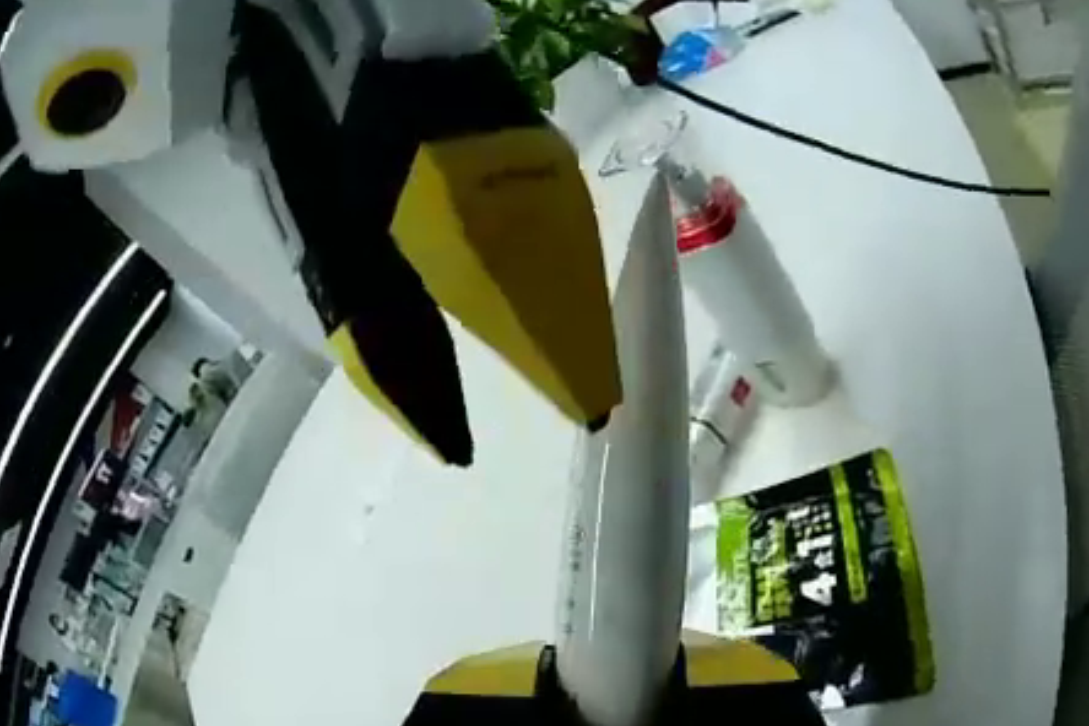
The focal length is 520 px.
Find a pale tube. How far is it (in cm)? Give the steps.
Position in the image: (624, 570)
Edge pixels: (564, 568), (682, 575)
Size in the image = √((682 - 564)² + (575 - 568)²) = 118 px
Physical size ≈ 2.2 cm
Depth = focal length · physical size / size in the image = 520 · 2.2 / 118 = 9.7 cm
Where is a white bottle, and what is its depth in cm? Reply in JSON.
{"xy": [732, 271], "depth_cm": 21.1}
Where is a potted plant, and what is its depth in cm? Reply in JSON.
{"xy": [557, 13], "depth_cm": 70.4}
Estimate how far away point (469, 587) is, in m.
0.361
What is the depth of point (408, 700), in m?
0.328
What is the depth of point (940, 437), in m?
0.209
